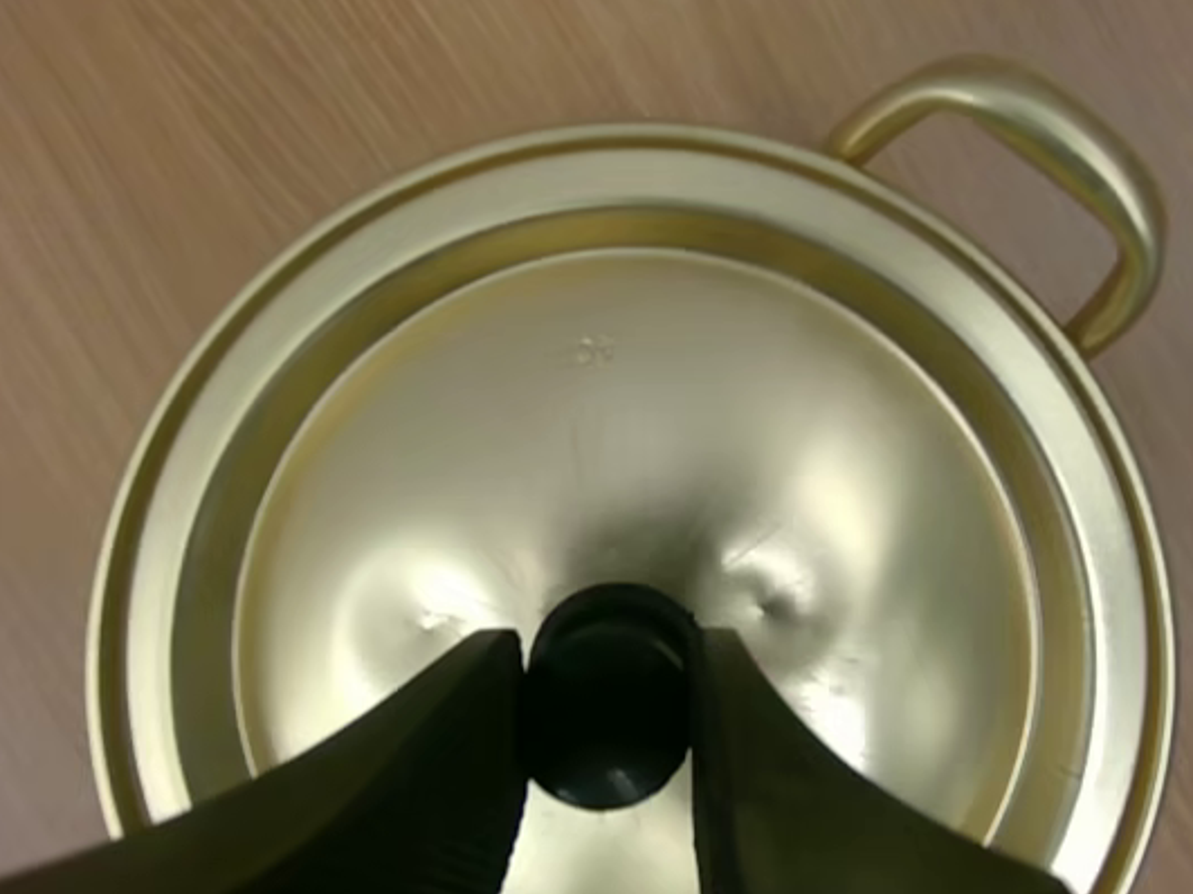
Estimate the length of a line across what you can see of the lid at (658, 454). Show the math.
True span ≈ 15.8 cm
Endpoints: (160, 407), (1144, 501)
Apparent span = √((1144 − 160)² + (501 − 407)²) = 988 px
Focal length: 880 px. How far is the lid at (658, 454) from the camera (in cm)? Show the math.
Depth = focal length × true span / apparent span = 880 × 15.8 / 988 = 14.1 cm
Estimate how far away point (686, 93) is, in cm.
20.4
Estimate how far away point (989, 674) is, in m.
0.15
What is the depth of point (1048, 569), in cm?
14.2
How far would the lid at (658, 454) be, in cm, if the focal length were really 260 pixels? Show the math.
Depth = focal length × true span / apparent span = 260 × 15.8 / 988 = 4.2 cm
